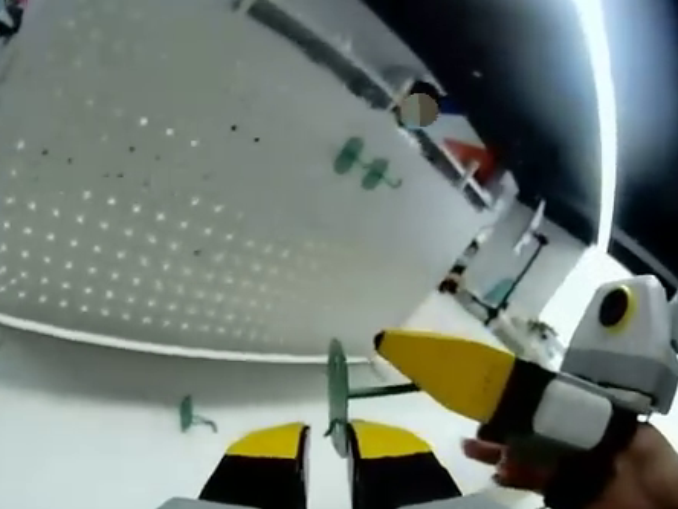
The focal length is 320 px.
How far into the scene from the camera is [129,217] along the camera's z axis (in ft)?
0.831

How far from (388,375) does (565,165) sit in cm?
392.3

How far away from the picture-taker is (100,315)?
28.2 centimetres

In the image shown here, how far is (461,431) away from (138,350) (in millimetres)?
650

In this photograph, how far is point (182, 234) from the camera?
295 mm

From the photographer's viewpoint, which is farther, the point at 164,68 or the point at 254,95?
the point at 254,95

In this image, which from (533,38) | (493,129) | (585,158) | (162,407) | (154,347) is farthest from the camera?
(493,129)

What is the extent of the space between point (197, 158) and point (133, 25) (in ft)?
0.452

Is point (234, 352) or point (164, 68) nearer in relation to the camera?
point (164, 68)

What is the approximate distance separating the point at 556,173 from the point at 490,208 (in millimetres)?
1319

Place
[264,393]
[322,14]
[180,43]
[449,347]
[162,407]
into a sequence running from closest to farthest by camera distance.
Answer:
[449,347] → [180,43] → [162,407] → [264,393] → [322,14]

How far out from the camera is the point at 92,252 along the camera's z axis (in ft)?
0.809

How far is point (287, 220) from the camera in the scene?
1.171ft

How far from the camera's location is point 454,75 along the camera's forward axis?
9.850 feet

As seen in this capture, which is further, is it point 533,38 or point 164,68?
point 533,38

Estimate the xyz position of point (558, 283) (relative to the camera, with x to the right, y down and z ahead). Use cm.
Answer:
(343.3, 40.7, 421.9)

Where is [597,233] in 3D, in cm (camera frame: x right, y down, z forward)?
(402.2, -38.6, 384.0)

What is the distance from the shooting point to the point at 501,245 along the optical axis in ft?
15.734

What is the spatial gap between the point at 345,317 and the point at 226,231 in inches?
10.59

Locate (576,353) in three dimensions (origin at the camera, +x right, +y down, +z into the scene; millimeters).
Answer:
(139, 55, 145)

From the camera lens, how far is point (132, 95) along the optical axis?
199 mm

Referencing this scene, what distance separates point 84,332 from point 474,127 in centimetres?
454.2

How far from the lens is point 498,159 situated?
14.105 ft
